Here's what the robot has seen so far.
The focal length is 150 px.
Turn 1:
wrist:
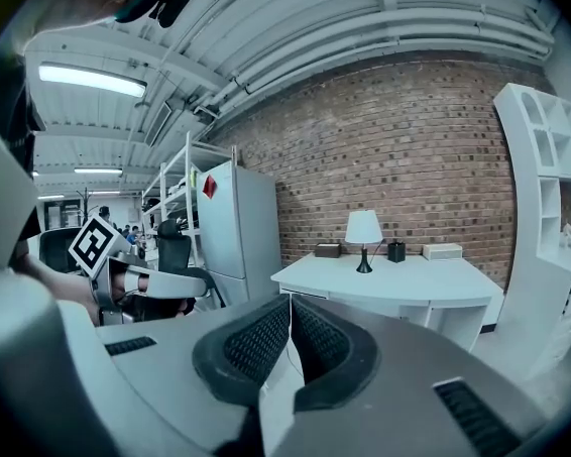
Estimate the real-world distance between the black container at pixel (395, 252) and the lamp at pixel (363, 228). About 37.1 centimeters apart.
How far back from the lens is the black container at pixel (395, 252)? Approximately 88.1 centimeters.
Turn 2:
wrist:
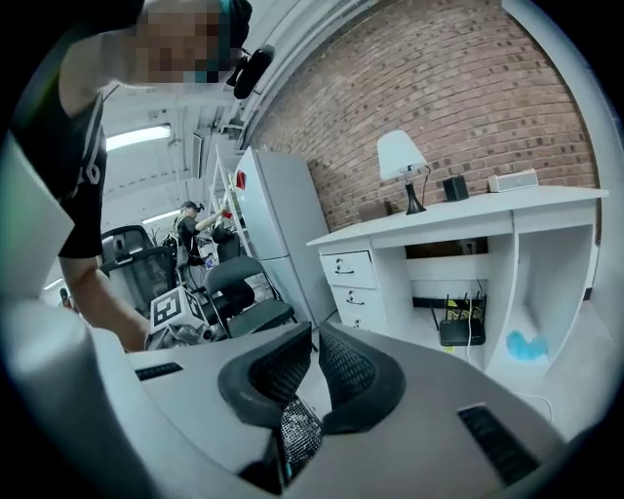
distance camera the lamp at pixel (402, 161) It's about 48.9 centimeters away.
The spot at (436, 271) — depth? Close to 76.6 centimeters.
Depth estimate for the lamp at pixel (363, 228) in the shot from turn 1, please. 77.2 centimeters or so.
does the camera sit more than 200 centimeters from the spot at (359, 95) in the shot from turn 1 no
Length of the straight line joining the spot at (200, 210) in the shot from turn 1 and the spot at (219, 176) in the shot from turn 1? About 39.2 centimeters.
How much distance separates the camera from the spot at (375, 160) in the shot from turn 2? About 93.3 centimeters.
